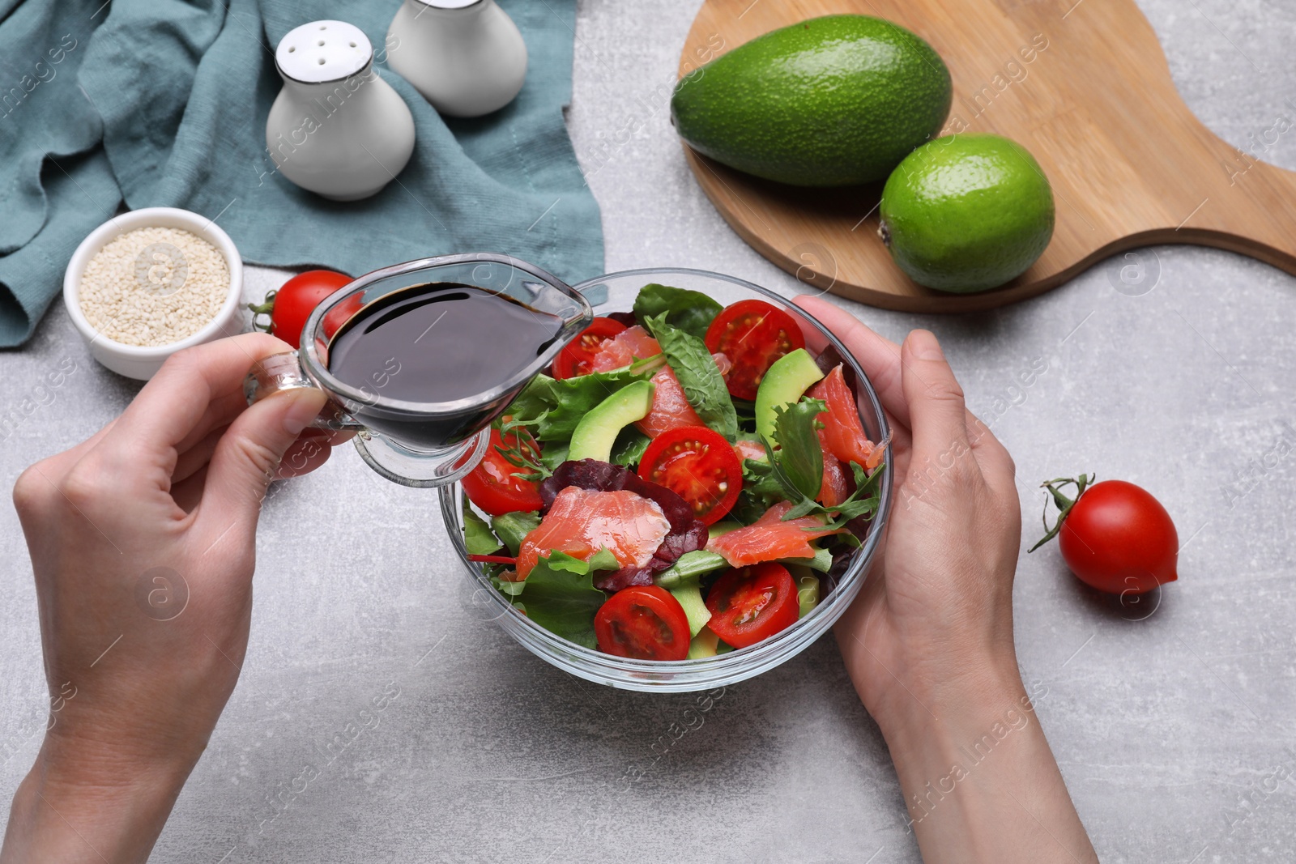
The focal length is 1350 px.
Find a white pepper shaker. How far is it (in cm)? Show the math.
Location: (336, 114)
Edge pixels: (310, 22), (360, 198)
Size in the image = √((360 − 310)² + (198 − 22)²) = 183 px
Actual size ≈ 7.5 cm
Depth = focal length × actual size ÷ size in the image = 1350 × 7.5 ÷ 183 = 55.3 cm
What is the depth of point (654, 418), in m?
0.483
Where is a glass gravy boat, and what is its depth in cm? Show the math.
Location: (431, 423)
Edge pixels: (249, 402), (583, 298)
Size in the image = √((583 − 249)² + (402 − 298)²) = 350 px
Actual size ≈ 11.1 cm
Depth = focal length × actual size ÷ size in the image = 1350 × 11.1 ÷ 350 = 42.8 cm
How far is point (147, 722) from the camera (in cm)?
42.7
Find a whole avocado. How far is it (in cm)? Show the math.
Location: (818, 101)
Edge pixels: (673, 119), (950, 86)
Size in the image = √((950 − 673)² + (119 − 86)²) = 279 px
Actual size ≈ 11.3 cm
Depth = focal length × actual size ÷ size in the image = 1350 × 11.3 ÷ 279 = 54.7 cm
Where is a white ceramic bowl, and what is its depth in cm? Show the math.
Location: (157, 354)
Edge pixels: (86, 339), (228, 235)
Size in the image = √((228 − 86)² + (339 − 235)²) = 176 px
Actual size ≈ 7.1 cm
Depth = focal length × actual size ÷ size in the image = 1350 × 7.1 ÷ 176 = 54.5 cm
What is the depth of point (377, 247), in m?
0.582
